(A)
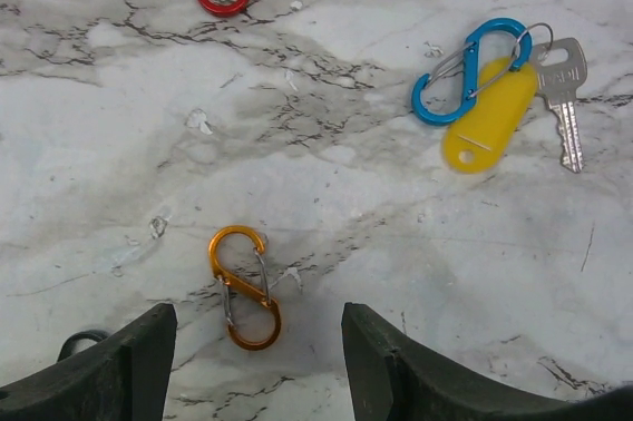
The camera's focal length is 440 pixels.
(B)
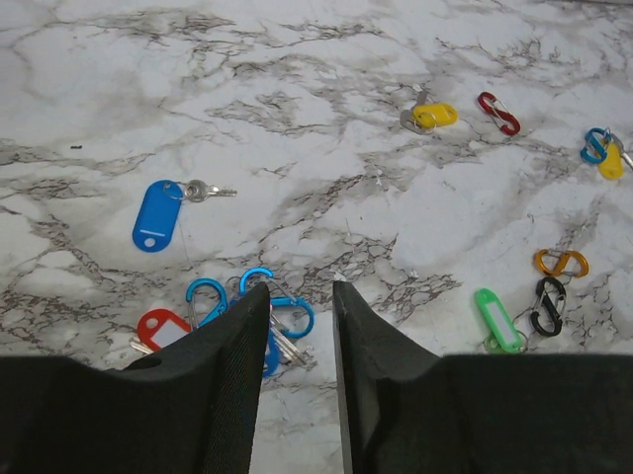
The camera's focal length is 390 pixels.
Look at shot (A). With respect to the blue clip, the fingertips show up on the left side of the frame.
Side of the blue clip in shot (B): left.
